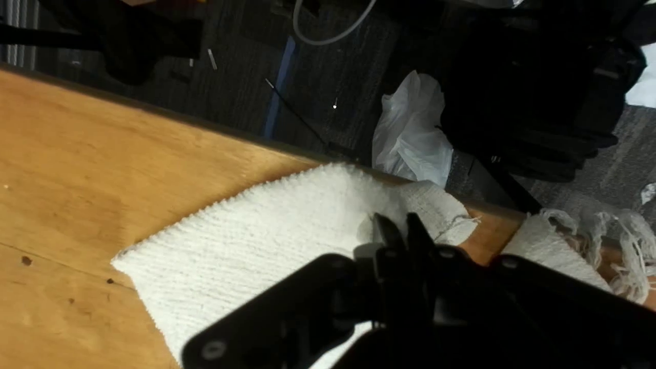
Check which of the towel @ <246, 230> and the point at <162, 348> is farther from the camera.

The point at <162, 348>

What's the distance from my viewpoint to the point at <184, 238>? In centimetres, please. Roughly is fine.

Around 26 centimetres

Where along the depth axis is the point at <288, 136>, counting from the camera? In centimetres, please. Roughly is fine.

Around 122 centimetres

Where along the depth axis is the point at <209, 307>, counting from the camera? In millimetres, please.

Around 275 millimetres

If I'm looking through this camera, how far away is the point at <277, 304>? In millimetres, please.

Around 100 millimetres

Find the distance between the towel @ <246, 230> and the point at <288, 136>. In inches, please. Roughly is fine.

Around 39 inches

